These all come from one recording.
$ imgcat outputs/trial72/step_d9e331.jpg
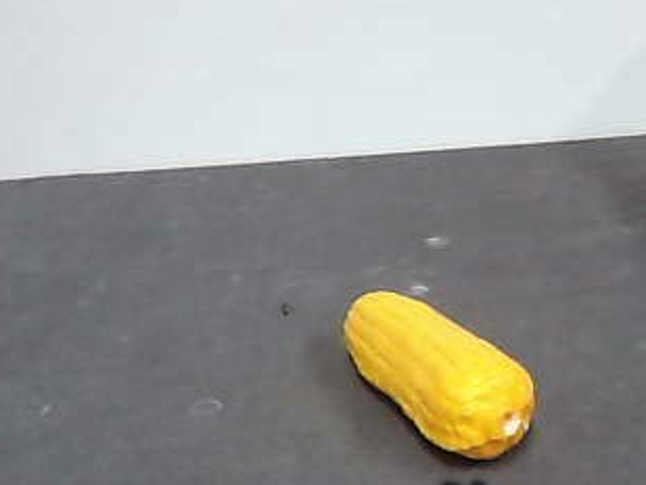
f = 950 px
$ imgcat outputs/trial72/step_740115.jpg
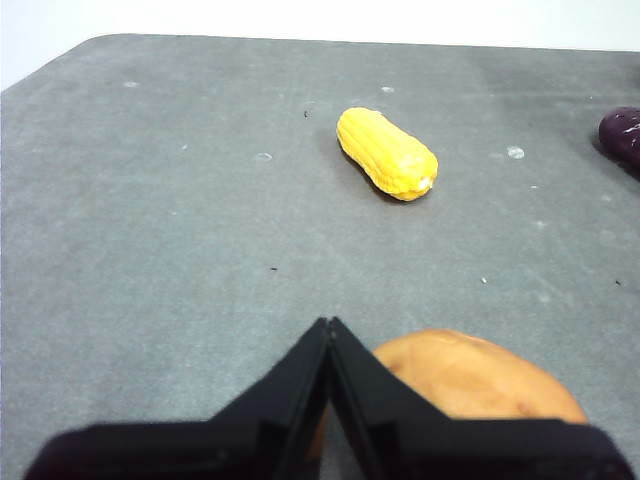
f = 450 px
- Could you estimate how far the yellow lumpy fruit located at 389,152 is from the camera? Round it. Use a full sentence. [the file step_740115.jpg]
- The picture puts the yellow lumpy fruit located at 389,152 at a depth of 34 centimeters.
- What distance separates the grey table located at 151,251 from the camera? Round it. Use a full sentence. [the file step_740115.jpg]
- In camera coordinates, the grey table located at 151,251 has a depth of 30 centimeters.
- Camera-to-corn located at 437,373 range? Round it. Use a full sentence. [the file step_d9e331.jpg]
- The corn located at 437,373 is at a depth of 38 centimeters.
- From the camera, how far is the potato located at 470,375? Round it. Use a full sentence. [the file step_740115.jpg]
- The range from the camera to the potato located at 470,375 is 14 centimeters.
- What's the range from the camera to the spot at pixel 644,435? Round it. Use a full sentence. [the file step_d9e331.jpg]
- The distance between the camera and the spot at pixel 644,435 comes out to 38 centimeters.
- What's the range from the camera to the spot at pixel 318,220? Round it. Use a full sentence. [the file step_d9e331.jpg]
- The picture puts the spot at pixel 318,220 at a depth of 65 centimeters.
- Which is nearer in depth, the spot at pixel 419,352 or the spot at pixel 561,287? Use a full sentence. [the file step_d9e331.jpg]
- Of the spot at pixel 419,352 and the spot at pixel 561,287, nearest the camera position is the spot at pixel 419,352.
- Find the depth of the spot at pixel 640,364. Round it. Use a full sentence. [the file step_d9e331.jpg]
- The range from the camera to the spot at pixel 640,364 is 43 centimeters.
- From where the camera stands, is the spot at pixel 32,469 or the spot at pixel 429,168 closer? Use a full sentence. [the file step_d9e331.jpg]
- Weighing the spot at pixel 32,469 against the spot at pixel 429,168 for camera distance, the nearer is the spot at pixel 32,469.
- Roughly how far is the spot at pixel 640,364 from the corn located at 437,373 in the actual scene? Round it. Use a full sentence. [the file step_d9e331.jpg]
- Going straight from the spot at pixel 640,364 to the corn located at 437,373 covers 12 centimeters.
